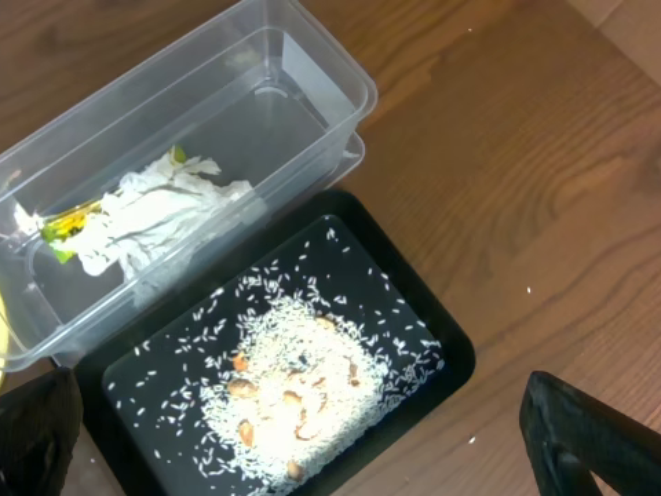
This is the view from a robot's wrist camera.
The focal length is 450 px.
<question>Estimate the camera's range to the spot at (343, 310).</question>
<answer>about 392 millimetres</answer>
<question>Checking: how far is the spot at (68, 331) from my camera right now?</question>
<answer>about 269 millimetres</answer>
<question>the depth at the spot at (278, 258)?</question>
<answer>about 397 millimetres</answer>
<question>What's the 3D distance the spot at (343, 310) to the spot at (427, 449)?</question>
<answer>about 133 millimetres</answer>
